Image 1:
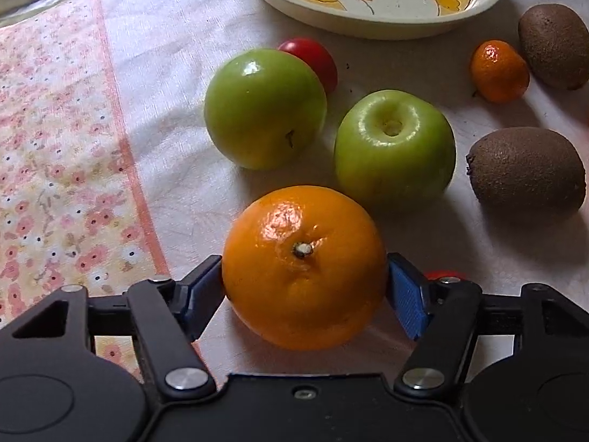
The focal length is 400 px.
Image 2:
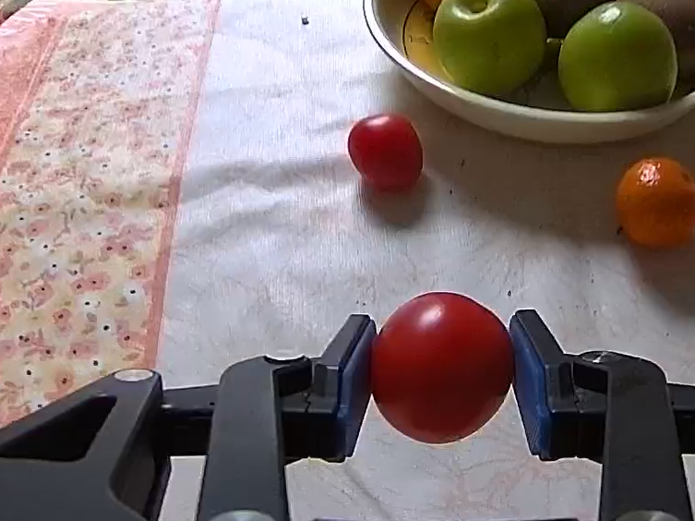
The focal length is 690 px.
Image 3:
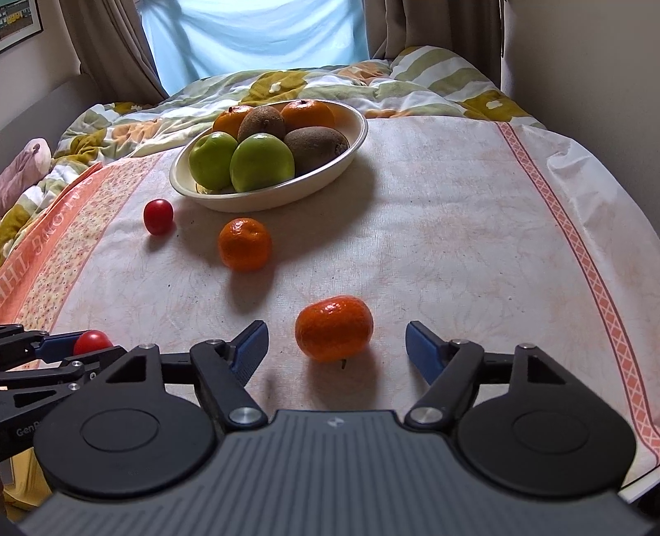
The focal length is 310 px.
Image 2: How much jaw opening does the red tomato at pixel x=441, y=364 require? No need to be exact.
0.03 meters.

